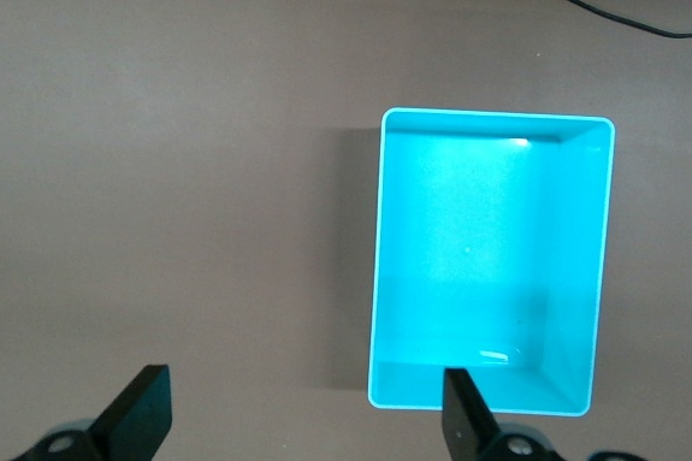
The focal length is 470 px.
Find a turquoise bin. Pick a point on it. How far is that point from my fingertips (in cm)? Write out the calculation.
Where the fingertips would meet: at (311, 378), depth ≈ 16.4 cm
Turquoise bin: at (574, 267), depth ≈ 52.3 cm
Ahead = object depth - fingertip depth = 52.3 - 16.4 = 35.9 cm
Right of the fingertips ≈ 27.4 cm
Down from the fingertips ≈ 0.7 cm
Total distance = √(ahead² + right² + down²) = √(35.9² + 27.4² + 0.7²) = 45.2 cm
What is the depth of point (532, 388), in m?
0.540
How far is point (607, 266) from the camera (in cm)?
58.7
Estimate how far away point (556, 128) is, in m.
0.516
